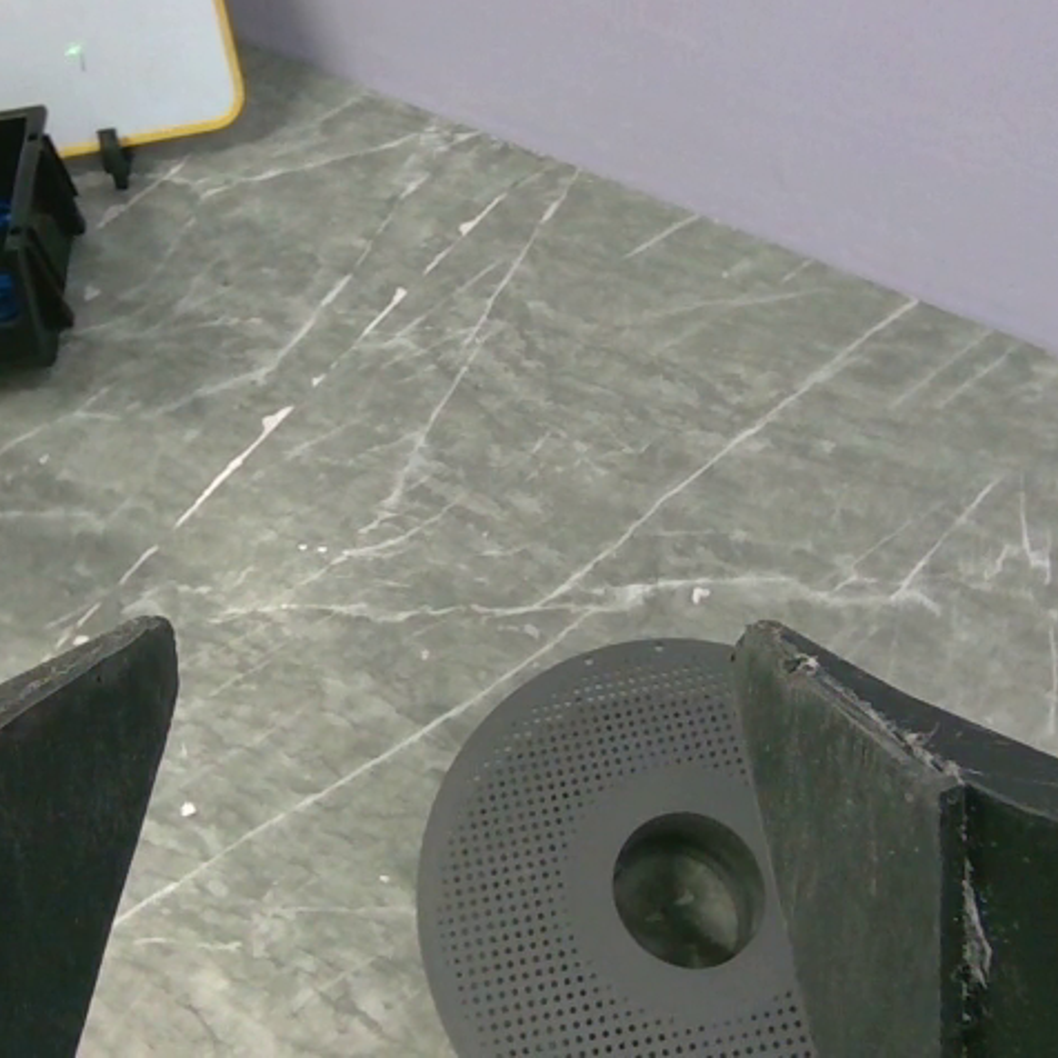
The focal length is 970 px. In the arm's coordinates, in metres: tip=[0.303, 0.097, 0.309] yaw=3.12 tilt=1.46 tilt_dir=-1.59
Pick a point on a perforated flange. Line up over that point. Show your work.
Perforated flange: at (601, 752)
Going straight down, the gripper lands at: (515, 940)
Error right in the image ≈ 0.035 m
Error up in the image ≈ 0.069 m
Image right, in the arm's axes = (cos(yaw), sin(yaw)) = (cos(3.12), sin(3.12)) = (-1.000, 0.022)
Image up, in the arm's axes = (-sin(yaw), cos(yaw)) = (-0.022, -1.000)
Move = error right × image right + error up × image up = 0.035 × (-1.000, 0.022) + 0.069 × (-0.022, -1.000) = (-0.037, -0.068) m
New position = tip + move = (0.303, 0.097) + (-0.037, -0.068) = (0.266, 0.029) m
Distance to move = √((-0.037)² + (-0.068)²) = 0.077 m
Lined up before moving (within 0.02 m)? 0.077 ≥ 0.02, so no
